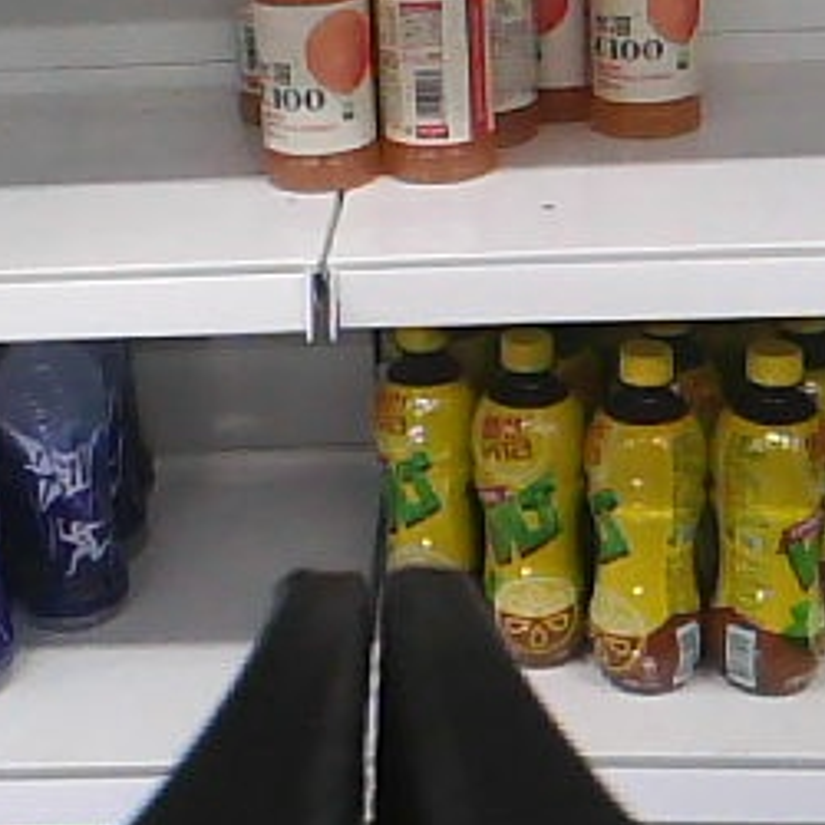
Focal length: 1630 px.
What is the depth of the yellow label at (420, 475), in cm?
96.2
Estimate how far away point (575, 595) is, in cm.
95.8
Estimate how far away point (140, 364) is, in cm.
121.0
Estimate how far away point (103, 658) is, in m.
1.017
